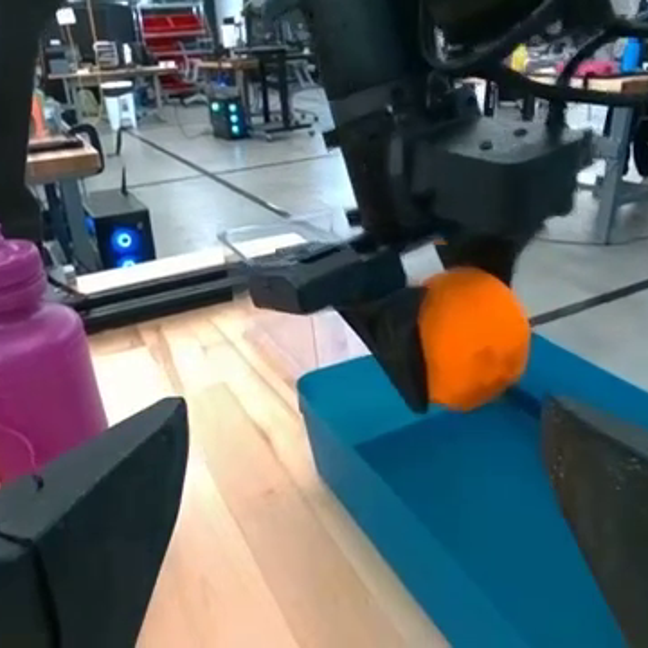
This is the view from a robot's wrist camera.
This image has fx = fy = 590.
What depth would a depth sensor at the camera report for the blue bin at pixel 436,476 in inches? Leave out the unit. 15.6
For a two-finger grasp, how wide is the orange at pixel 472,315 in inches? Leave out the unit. 2.2
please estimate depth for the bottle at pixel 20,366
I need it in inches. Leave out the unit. 12.3
